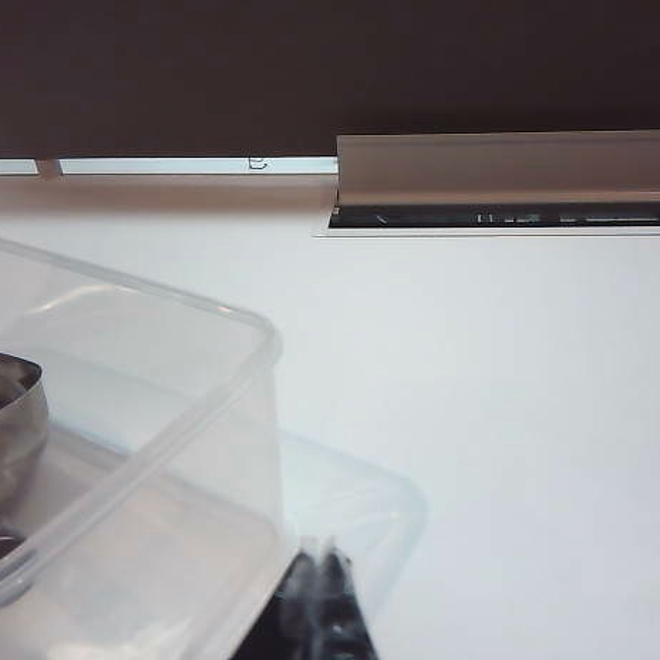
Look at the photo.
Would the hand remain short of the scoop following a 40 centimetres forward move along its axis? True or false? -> false
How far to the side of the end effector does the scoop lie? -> left 16.7 centimetres
